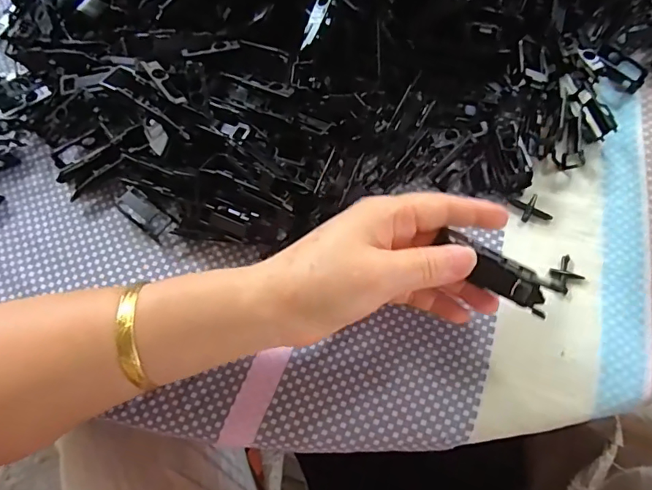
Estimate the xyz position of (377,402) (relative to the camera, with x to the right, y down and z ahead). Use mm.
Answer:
(29, 86, 267)

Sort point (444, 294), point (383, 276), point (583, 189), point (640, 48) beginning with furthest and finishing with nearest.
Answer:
1. point (640, 48)
2. point (583, 189)
3. point (444, 294)
4. point (383, 276)

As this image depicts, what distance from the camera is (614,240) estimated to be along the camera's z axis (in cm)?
28.7

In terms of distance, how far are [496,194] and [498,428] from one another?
13.9cm

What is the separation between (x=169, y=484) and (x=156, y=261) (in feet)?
0.593

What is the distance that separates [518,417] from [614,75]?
0.243m

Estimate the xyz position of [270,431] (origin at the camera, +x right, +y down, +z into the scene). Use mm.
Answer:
(-29, 101, 269)

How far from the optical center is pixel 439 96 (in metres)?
0.317

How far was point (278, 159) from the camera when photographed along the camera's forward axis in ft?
0.986

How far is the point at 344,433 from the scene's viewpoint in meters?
0.264

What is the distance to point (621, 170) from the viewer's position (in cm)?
30.3

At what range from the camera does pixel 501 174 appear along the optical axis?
29.6cm

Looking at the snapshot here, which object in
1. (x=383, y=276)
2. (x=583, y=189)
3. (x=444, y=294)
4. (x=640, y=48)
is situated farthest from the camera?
(x=640, y=48)

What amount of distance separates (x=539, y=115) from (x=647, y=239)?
0.342ft

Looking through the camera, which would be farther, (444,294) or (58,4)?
(58,4)

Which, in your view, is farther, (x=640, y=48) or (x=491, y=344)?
(x=640, y=48)

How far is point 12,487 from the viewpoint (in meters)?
1.066

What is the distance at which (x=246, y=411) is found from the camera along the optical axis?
27.3 cm

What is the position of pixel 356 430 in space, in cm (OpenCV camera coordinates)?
(1.7, 9.9, 26.4)

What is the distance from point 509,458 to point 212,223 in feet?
1.700

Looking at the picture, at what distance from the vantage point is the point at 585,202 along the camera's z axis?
0.297 m

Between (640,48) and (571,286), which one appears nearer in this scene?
(571,286)
